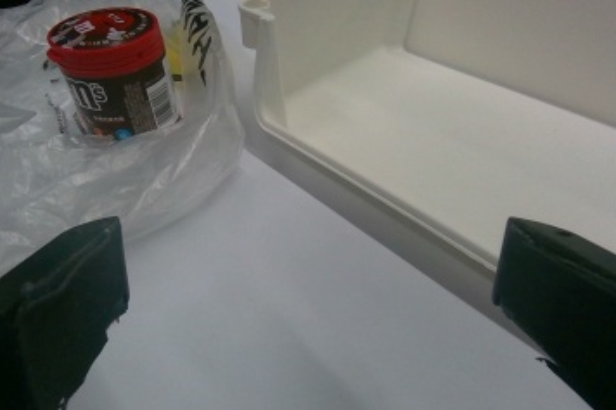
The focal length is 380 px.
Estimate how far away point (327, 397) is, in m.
0.15
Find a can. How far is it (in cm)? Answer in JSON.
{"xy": [108, 42], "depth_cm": 20.7}
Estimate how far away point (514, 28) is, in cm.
28.3
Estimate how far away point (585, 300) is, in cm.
6.5
